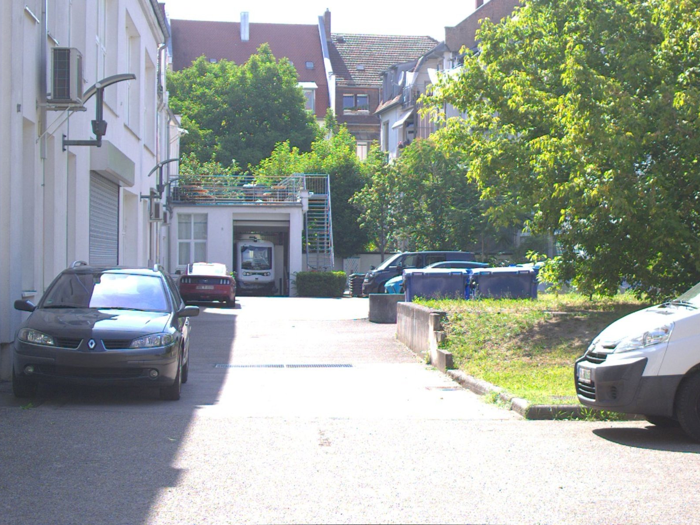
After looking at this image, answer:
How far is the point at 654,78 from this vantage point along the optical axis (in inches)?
836

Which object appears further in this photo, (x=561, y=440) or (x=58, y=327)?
(x=58, y=327)

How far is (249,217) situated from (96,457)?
178 ft

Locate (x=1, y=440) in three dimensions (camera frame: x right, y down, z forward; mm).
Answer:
(-2808, 1424, 12126)

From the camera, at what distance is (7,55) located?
17.1 meters

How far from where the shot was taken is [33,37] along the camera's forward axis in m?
18.2

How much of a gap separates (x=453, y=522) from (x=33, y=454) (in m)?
4.03

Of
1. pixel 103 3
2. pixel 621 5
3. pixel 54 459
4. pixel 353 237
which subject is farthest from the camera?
pixel 353 237

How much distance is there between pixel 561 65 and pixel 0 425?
1281 cm

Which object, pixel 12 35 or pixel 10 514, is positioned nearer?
pixel 10 514

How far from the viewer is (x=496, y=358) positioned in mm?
20865

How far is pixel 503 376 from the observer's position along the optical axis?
18.5 metres

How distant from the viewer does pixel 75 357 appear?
14.9 metres

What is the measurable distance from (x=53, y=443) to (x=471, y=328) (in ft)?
36.3

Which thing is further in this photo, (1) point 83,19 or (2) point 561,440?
(1) point 83,19

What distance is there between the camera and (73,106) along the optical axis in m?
20.9

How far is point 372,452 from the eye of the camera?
11886 millimetres

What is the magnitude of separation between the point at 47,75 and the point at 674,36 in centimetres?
1066

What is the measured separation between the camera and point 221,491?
31.3 ft

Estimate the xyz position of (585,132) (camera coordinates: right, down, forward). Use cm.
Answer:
(322, -176, 2041)

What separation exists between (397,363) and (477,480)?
491 inches

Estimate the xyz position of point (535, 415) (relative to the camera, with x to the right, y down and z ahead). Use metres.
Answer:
(1.83, 1.50, 14.77)

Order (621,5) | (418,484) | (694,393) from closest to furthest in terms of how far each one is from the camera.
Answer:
(418,484)
(694,393)
(621,5)
